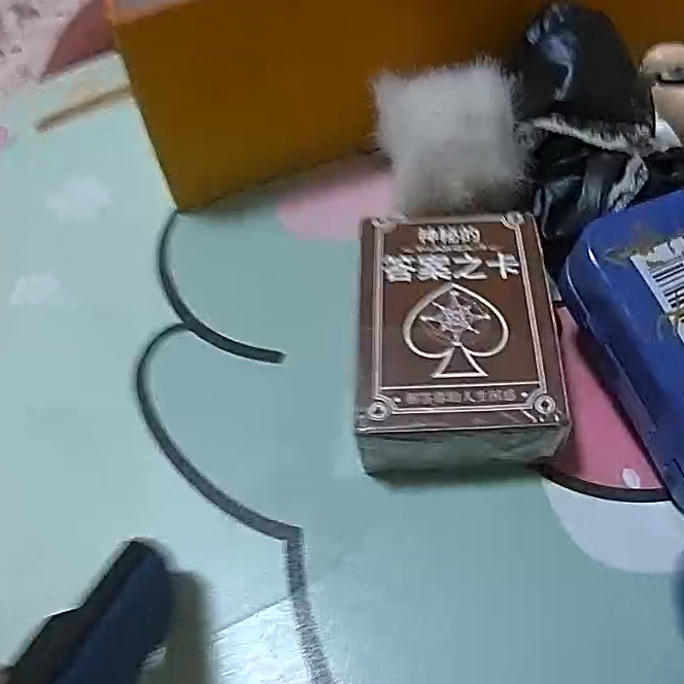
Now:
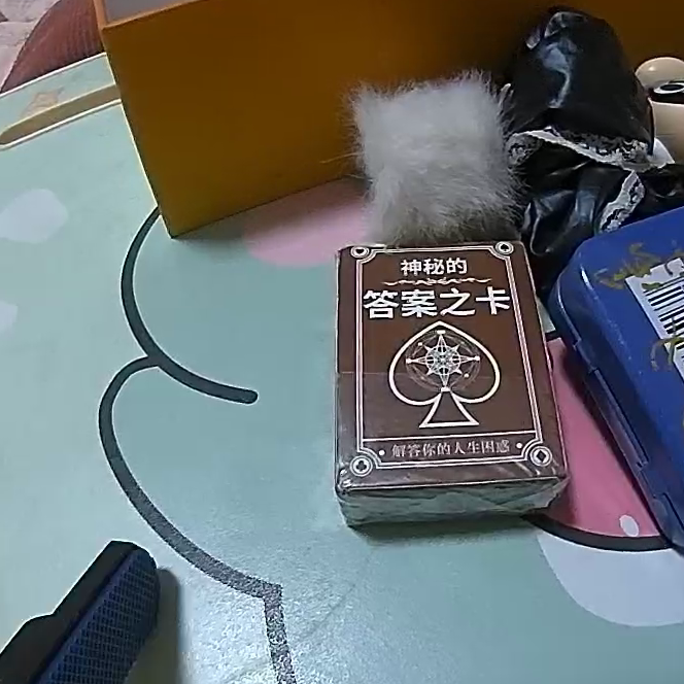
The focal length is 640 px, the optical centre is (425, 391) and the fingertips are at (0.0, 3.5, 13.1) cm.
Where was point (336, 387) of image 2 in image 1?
[357, 343]
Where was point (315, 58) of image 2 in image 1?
[335, 45]
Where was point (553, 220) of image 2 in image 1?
[562, 204]
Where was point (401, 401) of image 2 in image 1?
[415, 354]
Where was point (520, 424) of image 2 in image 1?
[526, 376]
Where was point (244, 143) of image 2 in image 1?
[270, 121]
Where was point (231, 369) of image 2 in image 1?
[260, 331]
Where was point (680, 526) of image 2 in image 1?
out of view
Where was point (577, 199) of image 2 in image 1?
[584, 184]
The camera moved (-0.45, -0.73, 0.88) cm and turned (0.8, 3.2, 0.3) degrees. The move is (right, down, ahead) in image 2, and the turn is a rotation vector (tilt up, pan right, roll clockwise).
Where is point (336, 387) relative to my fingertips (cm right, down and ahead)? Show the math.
In image 1: (357, 343)
Lens distortion: small
Without the rotation = (357, 343) rotated by (-0.8, -3.2, -0.3) degrees = (320, 352)
Parallax in y = 352 − 387 = -35 px
Pixels from centre = 352 − 391 = -39 px
Depth = (focal length × move down − pixels from centre × move ahead) ÷ parallax = (640 × (-0.73) − (-39) × 0.88) ÷ (-35) = (-467.2 − (-34.32)) ÷ (-35) = -432.88 ÷ (-35) = 12.4 cm
Right of the camera = (x − centre x) × depth ÷ focal length = (336 − 425) × 12.4 ÷ 640 = -1.7 cm
Down from the camera = (y − centre y) × depth ÷ focal length = (387 − 391) × 12.4 ÷ 640 = -0.1 cm
From the fingertips = (right, down, depth) − fingertips = (-1.7, -0.1, 12.4) − (0.0, 3.5, 13.1) = (-1.7, -3.6, -0.7) cm
Between the fingers? no
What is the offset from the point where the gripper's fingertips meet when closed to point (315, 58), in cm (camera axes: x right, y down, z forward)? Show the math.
In image 1: (335, 45)
Lens distortion: too large to triangulate
Depth ≈ 14.2 cm
Right of the camera ≈ -2.7 cm
Down from the camera ≈ -8.3 cm
From the fingertips = (right, down, depth) − fingertips = (-2.7, -8.3, 14.2) − (0.0, 3.5, 13.1) = (-2.7, -11.8, 1.1) cm
Between the fingers? no
